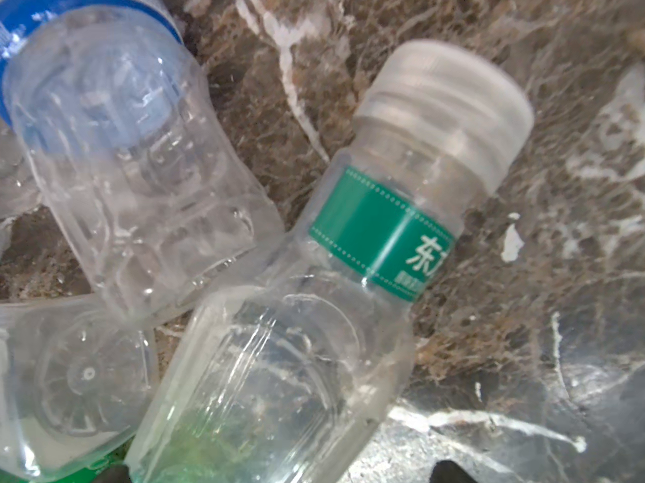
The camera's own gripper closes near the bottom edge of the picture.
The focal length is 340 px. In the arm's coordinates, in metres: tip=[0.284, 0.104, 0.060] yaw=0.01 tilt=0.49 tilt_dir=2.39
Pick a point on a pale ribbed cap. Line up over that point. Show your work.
Pale ribbed cap: pixel (440, 93)
Where the gripper would land: (278, 480)
Error right in the image ≈ 0.036 m
Error up in the image ≈ 0.093 m
Image right, in the arm's axes = (cos(yaw), sin(yaw)) = (cos(0.01), sin(0.01)) = (1.000, 0.010)
Image up, in the arm's axes = (-sin(yaw), cos(yaw)) = (-0.010, 1.000)
Move = error right × image right + error up × image up = 0.036 × (1.000, 0.010) + 0.093 × (-0.010, 1.000) = (0.035, 0.093) m
New position = tip + move = (0.284, 0.104) + (0.035, 0.093) = (0.319, 0.197) m
Length of the move = √(0.035² + 0.093²) = 0.099 m
Already lined up (within 0.02 m)? 0.099 ≥ 0.02, so no
